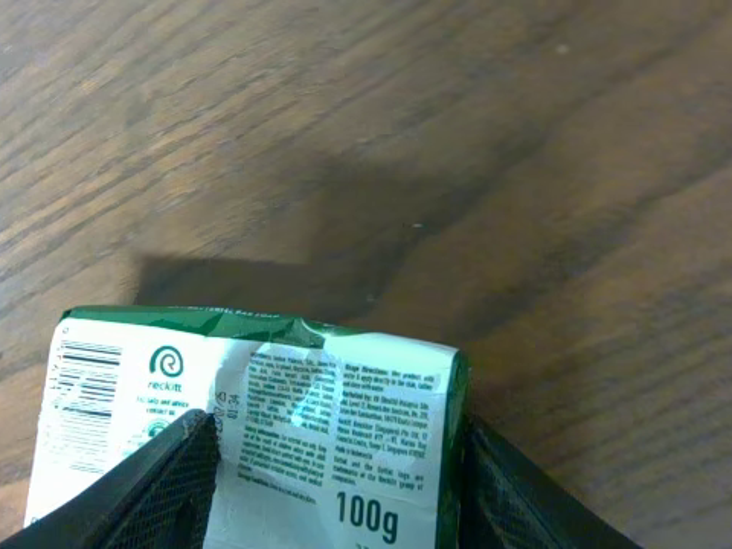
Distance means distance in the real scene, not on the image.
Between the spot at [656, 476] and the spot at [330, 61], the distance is 11cm.
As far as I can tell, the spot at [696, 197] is 10cm from the camera.
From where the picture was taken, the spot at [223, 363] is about 9cm away.
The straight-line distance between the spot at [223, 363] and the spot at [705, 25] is 12cm.
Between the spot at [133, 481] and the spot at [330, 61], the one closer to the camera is the spot at [133, 481].
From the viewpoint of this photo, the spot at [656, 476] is 10cm away.
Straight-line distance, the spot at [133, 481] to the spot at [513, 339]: 8cm.
